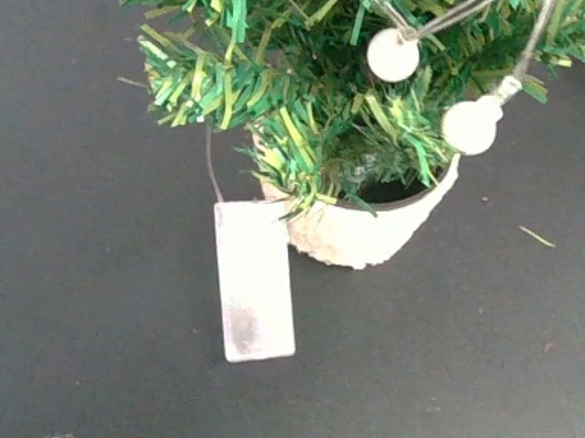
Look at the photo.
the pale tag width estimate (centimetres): 3.3
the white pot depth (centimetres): 29.0
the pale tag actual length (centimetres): 7.6
